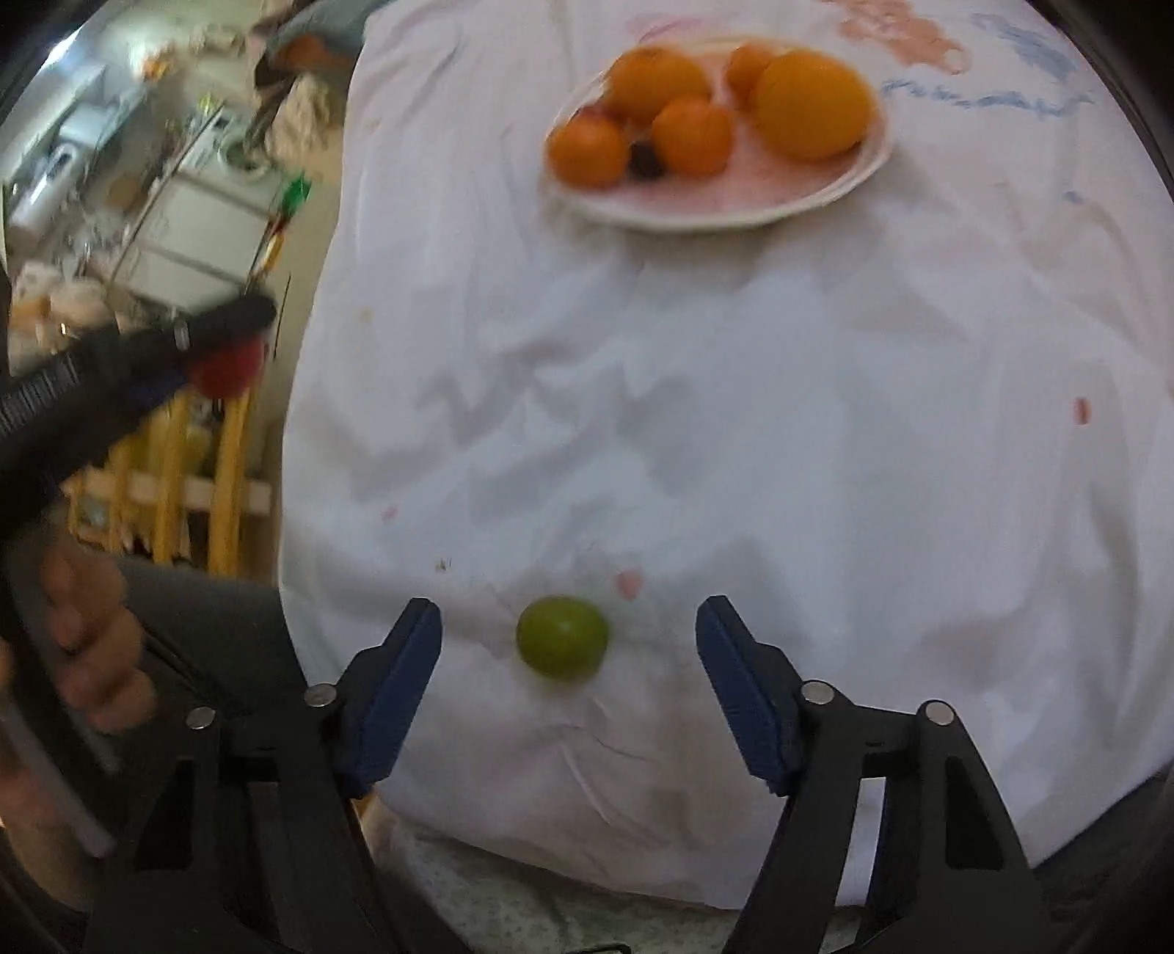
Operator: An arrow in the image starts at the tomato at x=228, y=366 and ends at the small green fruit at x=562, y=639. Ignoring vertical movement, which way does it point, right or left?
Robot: Right
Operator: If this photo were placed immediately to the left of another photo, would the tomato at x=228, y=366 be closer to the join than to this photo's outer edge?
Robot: No
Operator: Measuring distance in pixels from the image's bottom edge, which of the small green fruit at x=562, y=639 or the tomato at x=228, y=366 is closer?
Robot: The small green fruit
